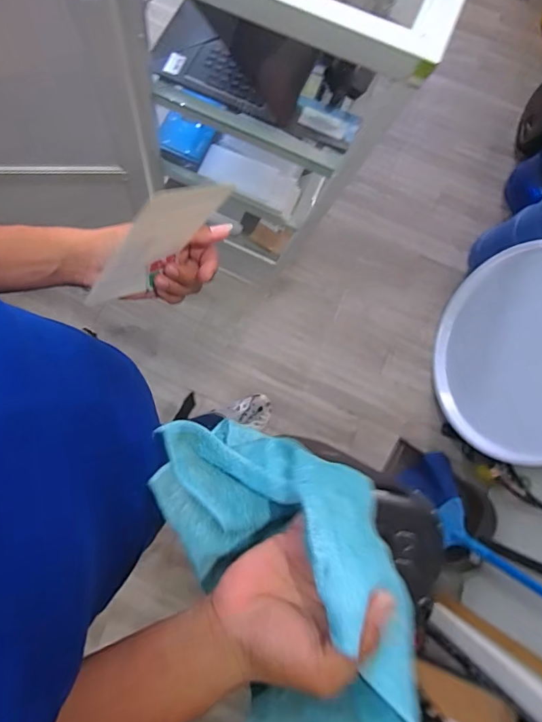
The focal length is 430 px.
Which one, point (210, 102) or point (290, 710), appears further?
point (210, 102)

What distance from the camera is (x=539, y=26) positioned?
1.68 m

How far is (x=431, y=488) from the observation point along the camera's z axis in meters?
1.40

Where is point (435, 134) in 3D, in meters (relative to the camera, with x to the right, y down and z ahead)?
(0.596, -0.857, 1.588)

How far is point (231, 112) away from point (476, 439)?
3.561 ft

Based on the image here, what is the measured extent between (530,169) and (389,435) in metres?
1.00

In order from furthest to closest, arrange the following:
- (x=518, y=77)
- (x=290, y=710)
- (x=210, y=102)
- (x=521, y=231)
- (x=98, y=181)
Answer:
(x=518, y=77), (x=521, y=231), (x=98, y=181), (x=210, y=102), (x=290, y=710)

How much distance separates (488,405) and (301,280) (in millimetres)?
633

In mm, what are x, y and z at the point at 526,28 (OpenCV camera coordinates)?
(995, -1323, 1662)

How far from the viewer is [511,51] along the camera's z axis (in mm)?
1649

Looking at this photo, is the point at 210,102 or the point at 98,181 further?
the point at 98,181

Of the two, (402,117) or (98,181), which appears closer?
(98,181)

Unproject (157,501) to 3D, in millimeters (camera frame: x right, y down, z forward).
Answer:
(-102, 115, 391)

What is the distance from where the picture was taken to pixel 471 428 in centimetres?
134.8

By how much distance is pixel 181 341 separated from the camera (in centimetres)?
140.7

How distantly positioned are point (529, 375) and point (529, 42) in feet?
4.54

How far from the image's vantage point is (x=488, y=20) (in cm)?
161.3

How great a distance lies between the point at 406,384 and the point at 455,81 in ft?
3.79

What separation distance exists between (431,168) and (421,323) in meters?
0.59

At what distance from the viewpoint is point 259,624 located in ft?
1.14

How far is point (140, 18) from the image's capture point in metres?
0.48

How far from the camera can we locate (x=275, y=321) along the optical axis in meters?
1.45

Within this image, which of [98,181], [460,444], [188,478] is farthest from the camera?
[460,444]
